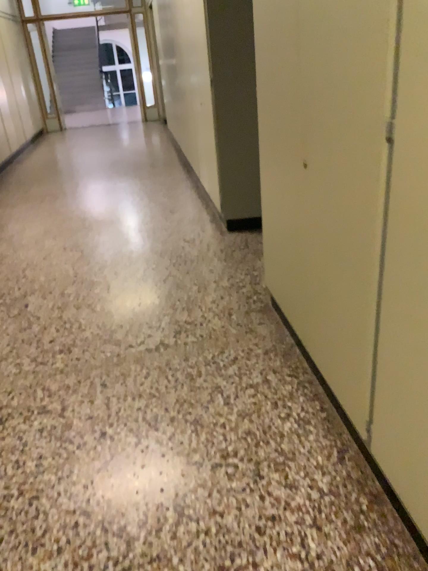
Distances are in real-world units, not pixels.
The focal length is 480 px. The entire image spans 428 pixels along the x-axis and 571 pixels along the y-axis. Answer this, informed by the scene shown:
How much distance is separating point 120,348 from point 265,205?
1.07 m

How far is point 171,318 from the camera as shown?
276cm

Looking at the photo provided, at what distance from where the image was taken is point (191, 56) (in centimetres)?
436

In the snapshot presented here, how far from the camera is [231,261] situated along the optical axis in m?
3.42

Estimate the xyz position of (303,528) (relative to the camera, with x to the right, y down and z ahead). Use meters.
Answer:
(0.28, 0.77, 1.49)

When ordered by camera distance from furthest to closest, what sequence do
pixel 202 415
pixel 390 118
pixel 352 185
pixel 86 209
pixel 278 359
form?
pixel 86 209 → pixel 278 359 → pixel 202 415 → pixel 352 185 → pixel 390 118

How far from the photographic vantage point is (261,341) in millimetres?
2463

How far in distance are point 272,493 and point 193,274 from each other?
6.06ft

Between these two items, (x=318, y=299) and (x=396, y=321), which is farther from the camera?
(x=318, y=299)

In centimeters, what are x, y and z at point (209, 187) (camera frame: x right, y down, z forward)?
(-3, -80, 418)

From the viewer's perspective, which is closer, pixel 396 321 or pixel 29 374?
pixel 396 321

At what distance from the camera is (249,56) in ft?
10.6

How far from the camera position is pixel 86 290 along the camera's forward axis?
321cm

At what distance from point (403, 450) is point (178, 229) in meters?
3.06

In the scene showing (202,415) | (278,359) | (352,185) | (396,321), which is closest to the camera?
(396,321)

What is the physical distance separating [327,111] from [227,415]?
1.23 meters

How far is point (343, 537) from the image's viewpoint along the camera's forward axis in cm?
145

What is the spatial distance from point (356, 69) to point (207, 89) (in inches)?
103

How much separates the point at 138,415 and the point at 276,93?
1435 mm

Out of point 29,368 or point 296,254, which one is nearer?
point 296,254

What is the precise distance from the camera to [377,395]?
1.43m

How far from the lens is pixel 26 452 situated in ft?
6.24

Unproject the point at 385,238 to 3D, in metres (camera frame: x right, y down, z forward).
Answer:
(0.45, -0.10, 1.24)
